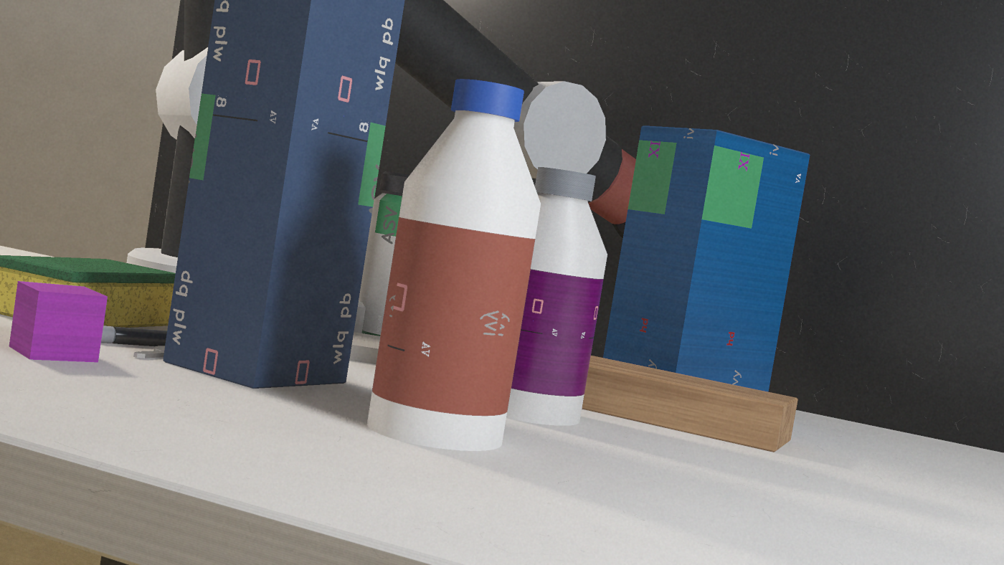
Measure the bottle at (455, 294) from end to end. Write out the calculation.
Real size ≈ 15.4 cm
Edges: (431, 447), (490, 82)
Size in pixels = √((490 - 431)² + (447 - 82)²) = 370 px
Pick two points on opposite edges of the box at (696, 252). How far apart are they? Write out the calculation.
Real size ≈ 10.7 cm
Edges: (623, 240), (789, 269)
Size in pixels = √((789 - 623)² + (269 - 240)²) = 169 px
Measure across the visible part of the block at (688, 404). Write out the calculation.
Real size ≈ 3.2 cm
Edges: (683, 432), (694, 377)
Size in pixels = √((694 - 683)² + (432 - 377)²) = 56 px
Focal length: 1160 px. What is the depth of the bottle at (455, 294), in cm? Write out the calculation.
Distance from the camera = focal length · real size / size in pixels = 1160 · 15.4 / 370 = 48.3 cm
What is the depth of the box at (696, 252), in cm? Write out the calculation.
Distance from the camera = focal length · real size / size in pixels = 1160 · 10.7 / 169 = 73.4 cm
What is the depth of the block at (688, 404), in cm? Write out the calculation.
Distance from the camera = focal length · real size / size in pixels = 1160 · 3.2 / 56 = 66.3 cm
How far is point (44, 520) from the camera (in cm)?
38.2
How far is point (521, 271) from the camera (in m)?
0.491
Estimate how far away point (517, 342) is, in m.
0.501
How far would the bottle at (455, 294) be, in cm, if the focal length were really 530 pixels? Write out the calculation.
Distance from the camera = focal length · real size / size in pixels = 530 · 15.4 / 370 = 22.1 cm
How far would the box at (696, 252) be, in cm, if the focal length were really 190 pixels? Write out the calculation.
Distance from the camera = focal length · real size / size in pixels = 190 · 10.7 / 169 = 12.0 cm
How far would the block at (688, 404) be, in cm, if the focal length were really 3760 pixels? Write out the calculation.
Distance from the camera = focal length · real size / size in pixels = 3760 · 3.2 / 56 = 214.9 cm
